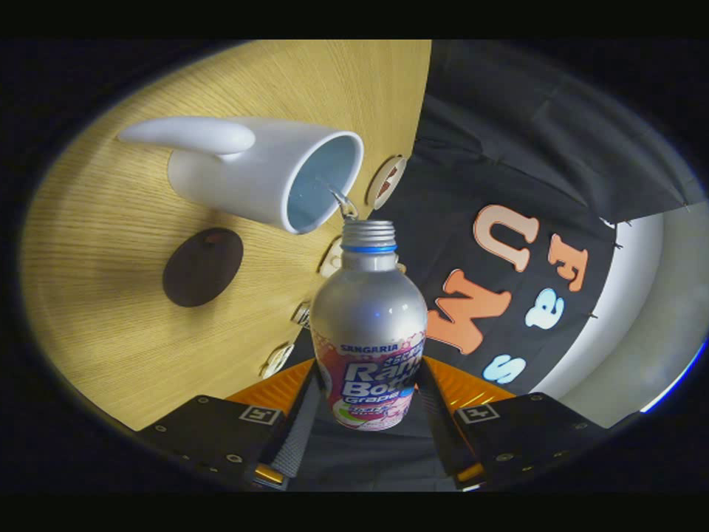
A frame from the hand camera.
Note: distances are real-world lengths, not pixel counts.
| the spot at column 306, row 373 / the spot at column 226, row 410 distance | 0.057 meters. |
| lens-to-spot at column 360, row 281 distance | 0.108 meters. |
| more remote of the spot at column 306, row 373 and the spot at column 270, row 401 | The spot at column 306, row 373. |
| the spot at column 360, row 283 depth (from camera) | 0.107 meters. |
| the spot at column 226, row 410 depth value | 0.063 meters. |
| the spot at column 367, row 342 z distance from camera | 0.101 meters. |
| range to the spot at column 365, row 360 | 0.104 meters. |
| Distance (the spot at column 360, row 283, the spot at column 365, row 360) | 0.042 meters. |
